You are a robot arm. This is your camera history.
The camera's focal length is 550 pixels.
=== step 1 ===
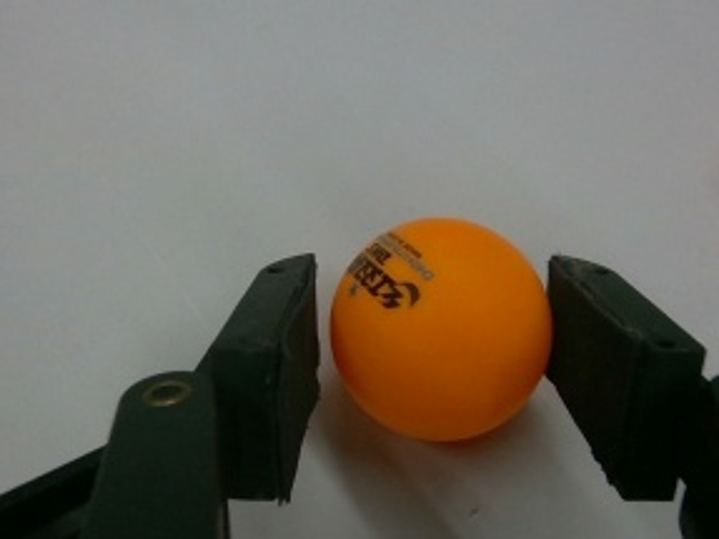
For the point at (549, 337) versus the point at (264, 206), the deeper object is the point at (264, 206).
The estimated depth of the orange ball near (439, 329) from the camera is 7.0 centimetres.
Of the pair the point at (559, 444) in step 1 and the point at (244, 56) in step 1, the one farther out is the point at (244, 56) in step 1.
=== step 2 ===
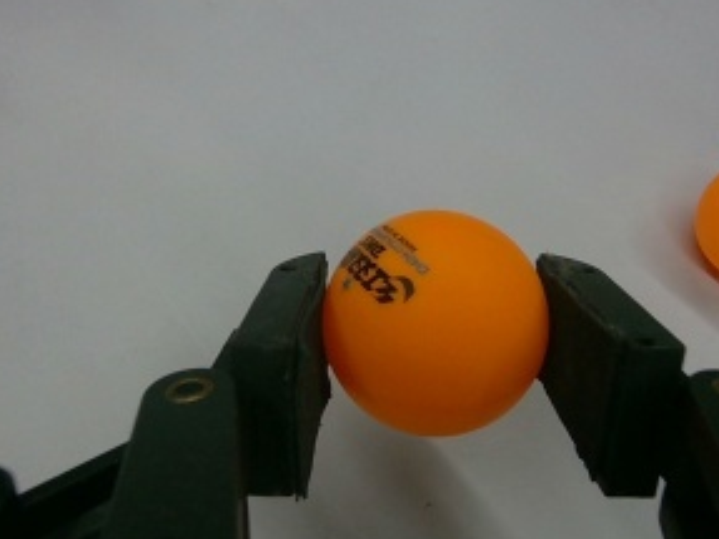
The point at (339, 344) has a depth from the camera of 7.4 centimetres.
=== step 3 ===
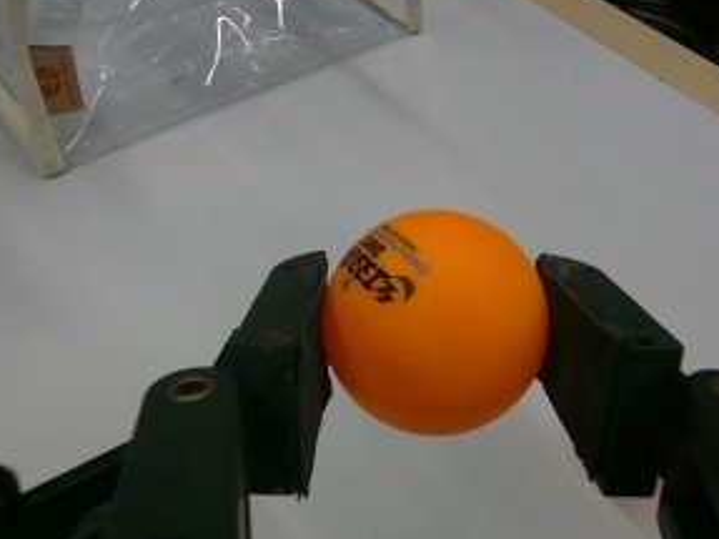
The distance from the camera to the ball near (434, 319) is 7.4 centimetres.
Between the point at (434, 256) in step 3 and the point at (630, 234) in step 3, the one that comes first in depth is the point at (434, 256) in step 3.
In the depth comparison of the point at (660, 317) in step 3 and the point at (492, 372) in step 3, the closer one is the point at (492, 372) in step 3.
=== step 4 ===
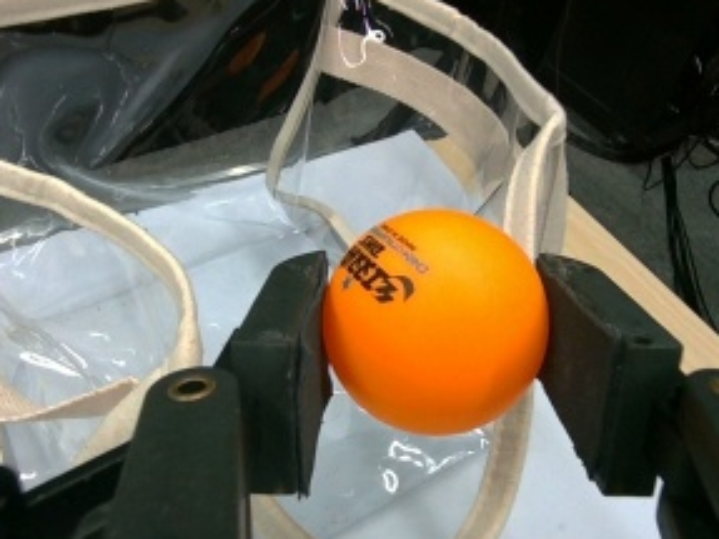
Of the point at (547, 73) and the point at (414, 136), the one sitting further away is the point at (547, 73).
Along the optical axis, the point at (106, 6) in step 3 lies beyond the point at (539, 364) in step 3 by 27.8 centimetres.
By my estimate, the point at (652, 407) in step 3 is 6.8 centimetres from the camera.
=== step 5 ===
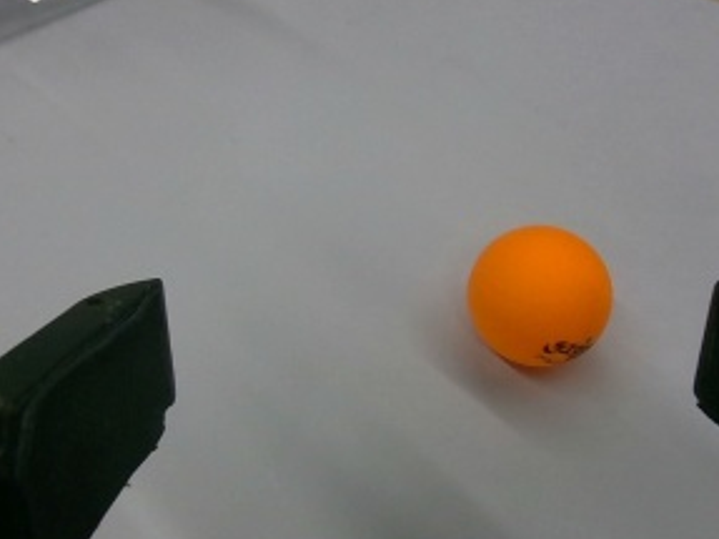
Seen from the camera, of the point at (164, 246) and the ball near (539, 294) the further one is the point at (164, 246).
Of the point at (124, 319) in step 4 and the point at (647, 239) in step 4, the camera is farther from the point at (647, 239) in step 4.
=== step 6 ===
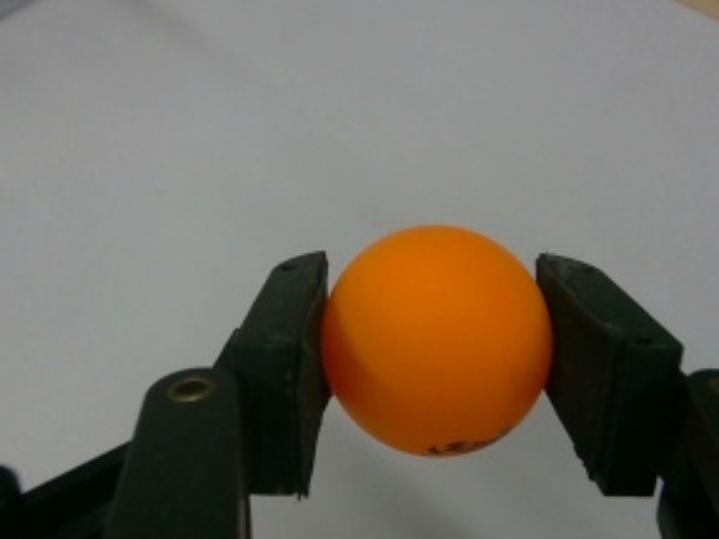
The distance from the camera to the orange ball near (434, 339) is 7.7 centimetres.
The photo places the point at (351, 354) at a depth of 8.2 centimetres.
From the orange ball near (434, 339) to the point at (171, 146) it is 18.0 centimetres.
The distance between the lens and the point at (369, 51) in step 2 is 21.0 centimetres.
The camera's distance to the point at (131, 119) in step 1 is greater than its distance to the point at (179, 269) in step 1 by 2.0 centimetres.
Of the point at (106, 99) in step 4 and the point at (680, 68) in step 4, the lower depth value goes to the point at (106, 99) in step 4.
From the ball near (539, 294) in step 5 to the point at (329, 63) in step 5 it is 16.3 centimetres.
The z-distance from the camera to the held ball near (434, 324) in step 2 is 6.6 centimetres.
